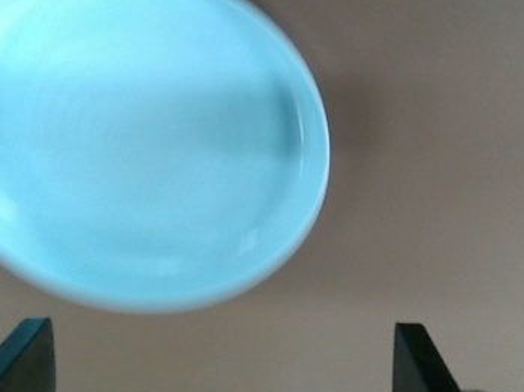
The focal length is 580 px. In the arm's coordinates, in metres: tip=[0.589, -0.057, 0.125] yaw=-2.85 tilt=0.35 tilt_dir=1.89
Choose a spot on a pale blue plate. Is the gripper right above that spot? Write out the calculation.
Pale blue plate: at (129, 139)
Going straight down, the gripper lands at: (238, 136)
Error right in the picture ≈ -0.052 m
Error up in the picture ≈ -0.001 m
Picture right, in the arm's axes = (cos(yaw), sin(yaw)) = (cos(-2.85), sin(-2.85)) = (-0.958, -0.287)
Picture up, in the arm's axes = (-sin(yaw), cos(yaw)) = (0.287, -0.958)
Move = error right * picture right + error up * picture up = -0.052 * (-0.958, -0.287) + (-0.001) * (0.287, -0.958) = (0.050, 0.016) m
Goal = tip + move = (0.589, -0.057) + (0.050, 0.016) = (0.639, -0.041) m
Length of the move = sqrt(0.050^2 + 0.016^2) = 0.052 m
Lined up (within 0.02 m)? 0.052 >= 0.02, so no
